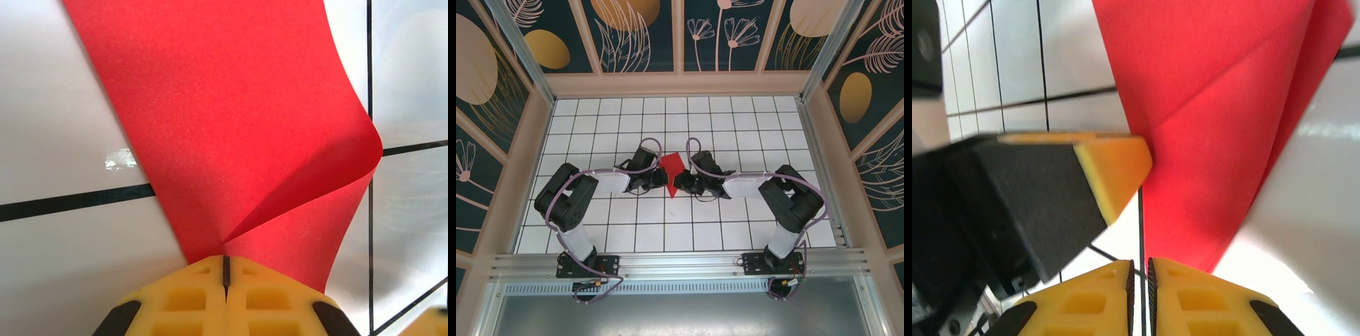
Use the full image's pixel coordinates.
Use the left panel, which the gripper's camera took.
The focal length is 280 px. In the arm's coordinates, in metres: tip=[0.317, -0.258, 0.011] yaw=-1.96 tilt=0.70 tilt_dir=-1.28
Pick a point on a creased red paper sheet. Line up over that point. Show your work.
Creased red paper sheet: at (231, 119)
Spot straight below the gripper: (220, 267)
Gap right in the image ≈ 0.003 m
Gap up in the image ≈ 0.051 m
Image right, in the arm's axes = (cos(yaw), sin(yaw)) = (cos(-1.96), sin(-1.96)) = (-0.379, -0.925)
Image up, in the arm's axes = (-sin(yaw), cos(yaw)) = (0.925, -0.379)
Move = gap right × image right + gap up × image up = 0.003 × (-0.379, -0.925) + 0.051 × (0.925, -0.379) = (0.046, -0.022) m
Target = tip + move = (0.317, -0.258) + (0.046, -0.022) = (0.363, -0.280) m
Distance to move = √(0.046² + (-0.022)²) = 0.051 m
Lined up before the move (within 0.02 m)? 0.051 ≥ 0.02, so no
